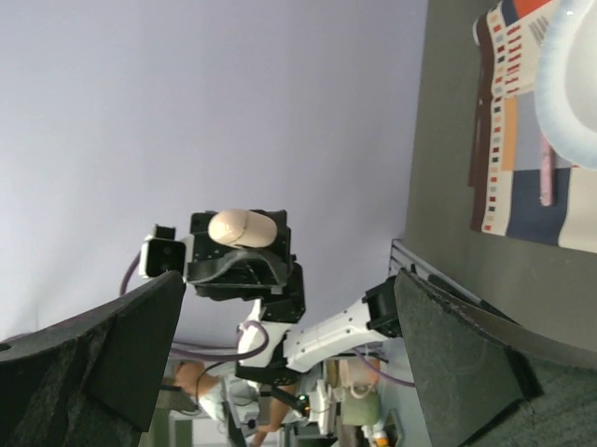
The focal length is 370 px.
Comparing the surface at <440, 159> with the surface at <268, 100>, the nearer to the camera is the surface at <440, 159>.
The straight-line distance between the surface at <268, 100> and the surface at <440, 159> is thirty-seven centimetres.
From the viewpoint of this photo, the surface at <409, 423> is seventy-eight centimetres away.
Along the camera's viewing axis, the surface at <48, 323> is eighty-three centimetres out.
